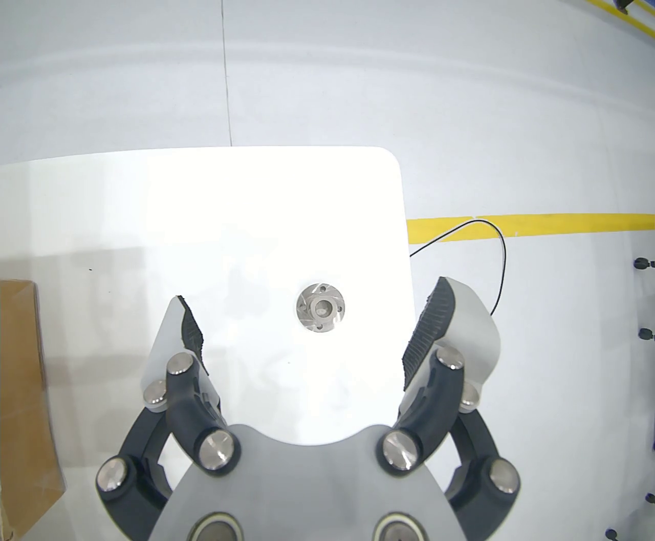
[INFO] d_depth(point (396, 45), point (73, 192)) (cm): 75.5
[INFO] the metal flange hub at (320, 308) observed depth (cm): 27.8
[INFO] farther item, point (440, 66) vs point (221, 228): point (440, 66)
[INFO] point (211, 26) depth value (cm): 87.3
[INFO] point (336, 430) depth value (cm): 28.1
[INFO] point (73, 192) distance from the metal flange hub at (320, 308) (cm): 29.0
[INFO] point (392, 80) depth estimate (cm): 98.3
